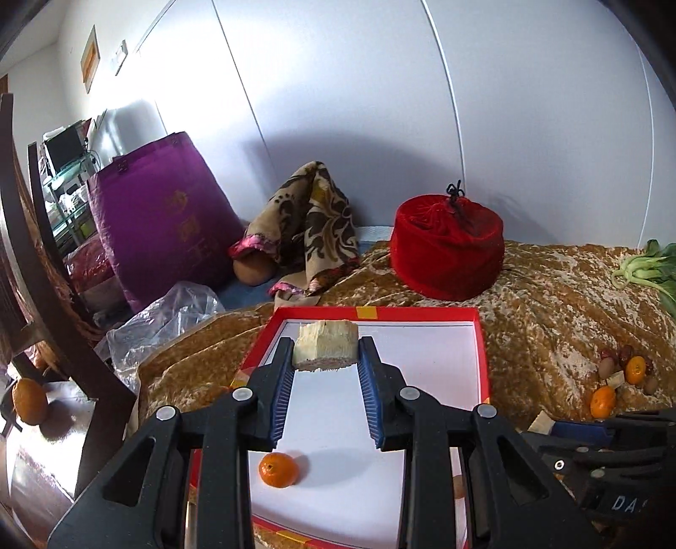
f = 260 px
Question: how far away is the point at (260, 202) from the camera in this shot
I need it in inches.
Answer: 24.1 in

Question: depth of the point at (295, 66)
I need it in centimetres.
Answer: 34.6 cm

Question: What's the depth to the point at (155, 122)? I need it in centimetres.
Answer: 59.9 cm

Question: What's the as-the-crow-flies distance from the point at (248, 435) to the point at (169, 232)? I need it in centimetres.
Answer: 39.3 cm

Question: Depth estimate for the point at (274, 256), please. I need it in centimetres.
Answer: 37.7 cm

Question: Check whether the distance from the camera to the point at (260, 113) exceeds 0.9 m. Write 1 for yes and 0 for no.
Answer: 0

